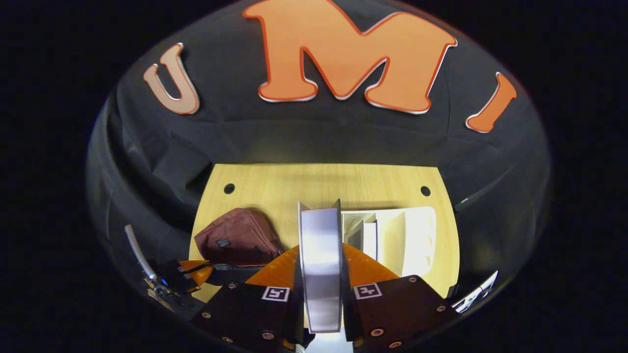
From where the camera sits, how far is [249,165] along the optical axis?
0.655 m

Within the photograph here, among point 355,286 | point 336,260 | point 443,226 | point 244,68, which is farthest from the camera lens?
point 443,226

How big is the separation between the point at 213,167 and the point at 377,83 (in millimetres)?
744

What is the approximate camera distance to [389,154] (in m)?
0.507

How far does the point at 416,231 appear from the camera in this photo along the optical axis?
1.121ft

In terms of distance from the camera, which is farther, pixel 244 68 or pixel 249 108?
pixel 249 108

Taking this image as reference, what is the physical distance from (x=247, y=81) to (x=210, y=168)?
53.1cm

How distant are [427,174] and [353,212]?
0.527m

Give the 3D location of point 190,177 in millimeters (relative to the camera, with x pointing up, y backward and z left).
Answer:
(16, -604, 613)

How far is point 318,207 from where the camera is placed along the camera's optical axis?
0.553 meters

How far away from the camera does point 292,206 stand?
0.556 metres

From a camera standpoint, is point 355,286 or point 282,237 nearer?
point 355,286

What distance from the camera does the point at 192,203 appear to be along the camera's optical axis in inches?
25.56

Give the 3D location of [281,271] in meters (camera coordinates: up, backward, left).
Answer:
(-0.073, -0.093, 0.024)

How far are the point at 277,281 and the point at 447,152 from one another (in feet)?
2.172

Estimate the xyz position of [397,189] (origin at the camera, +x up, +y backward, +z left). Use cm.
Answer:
(-3.9, -58.4, -34.0)

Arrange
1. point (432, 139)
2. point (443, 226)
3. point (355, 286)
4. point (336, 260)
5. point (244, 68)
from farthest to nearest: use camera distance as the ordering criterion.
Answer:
point (443, 226), point (432, 139), point (244, 68), point (336, 260), point (355, 286)

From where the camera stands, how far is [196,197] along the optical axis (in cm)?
65.7

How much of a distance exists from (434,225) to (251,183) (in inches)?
26.20

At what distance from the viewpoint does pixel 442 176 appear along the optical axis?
646mm

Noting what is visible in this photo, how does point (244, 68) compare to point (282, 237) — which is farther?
point (282, 237)

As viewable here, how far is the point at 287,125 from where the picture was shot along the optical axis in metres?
0.385

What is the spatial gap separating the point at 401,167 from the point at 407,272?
50.5 centimetres
